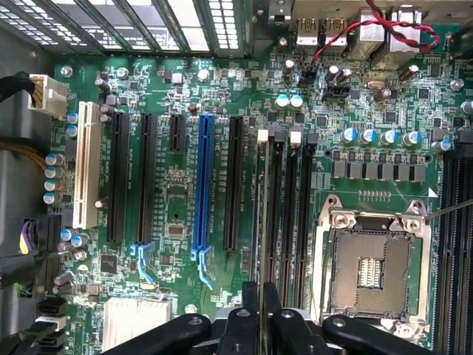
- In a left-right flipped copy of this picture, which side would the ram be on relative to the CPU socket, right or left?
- right
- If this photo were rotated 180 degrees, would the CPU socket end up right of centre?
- no
